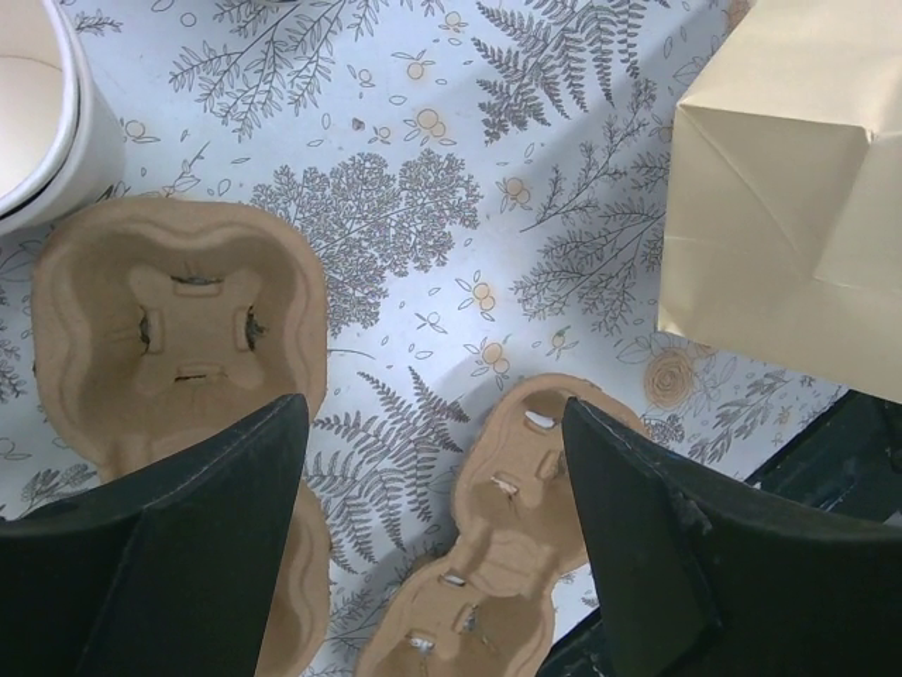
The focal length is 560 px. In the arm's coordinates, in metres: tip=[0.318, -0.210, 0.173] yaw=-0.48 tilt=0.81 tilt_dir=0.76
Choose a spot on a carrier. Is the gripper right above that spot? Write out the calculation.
Carrier: pixel (176, 332)
Spot straight below the gripper: (343, 343)
Offset right in the image ≈ -0.078 m
Offset up in the image ≈ 0.010 m
Image right, in the arm's axes = (cos(yaw), sin(yaw)) = (cos(-0.48), sin(-0.48)) = (0.887, -0.462)
Image up, in the arm's axes = (-sin(yaw), cos(yaw)) = (0.462, 0.887)
Move = offset right × image right + offset up × image up = -0.078 × (0.887, -0.462) + 0.010 × (0.462, 0.887) = (-0.065, 0.045) m
New position = tip + move = (0.318, -0.210) + (-0.065, 0.045) = (0.253, -0.165) m
Distance to move = √((-0.065)² + 0.045²) = 0.079 m
Lined up (within 0.02 m)? 0.079 ≥ 0.02, so no
